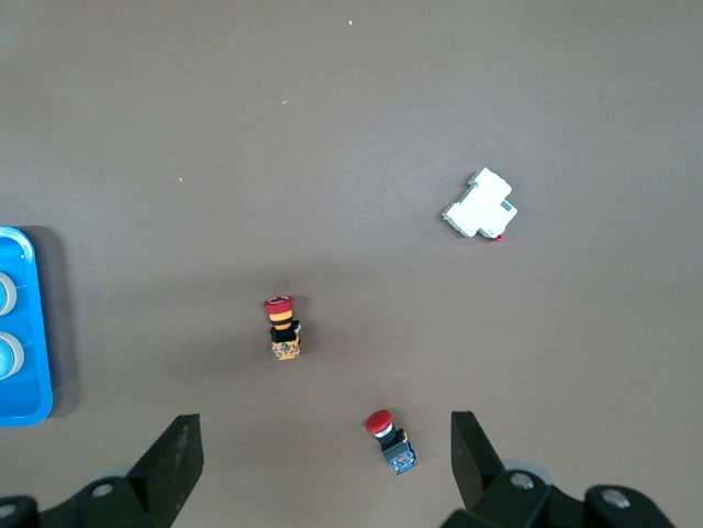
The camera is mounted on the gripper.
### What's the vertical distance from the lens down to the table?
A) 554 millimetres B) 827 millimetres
A

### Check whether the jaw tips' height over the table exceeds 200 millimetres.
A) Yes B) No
A

